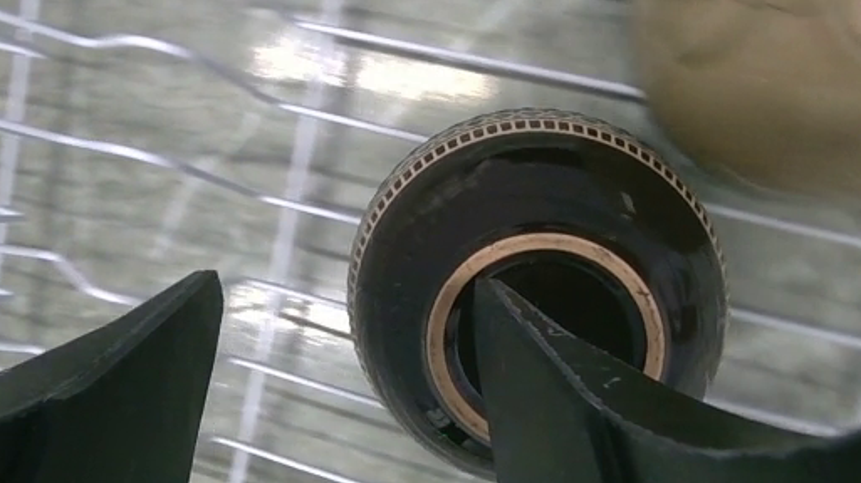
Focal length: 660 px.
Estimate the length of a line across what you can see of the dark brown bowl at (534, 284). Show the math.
Actual span ≈ 9.4 cm
Edge pixels: (354, 348), (704, 211)
Span in the image = √((704 - 354)² + (348 - 211)²) = 376 px
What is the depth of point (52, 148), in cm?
26.2
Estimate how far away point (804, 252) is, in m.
0.215
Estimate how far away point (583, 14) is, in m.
0.219
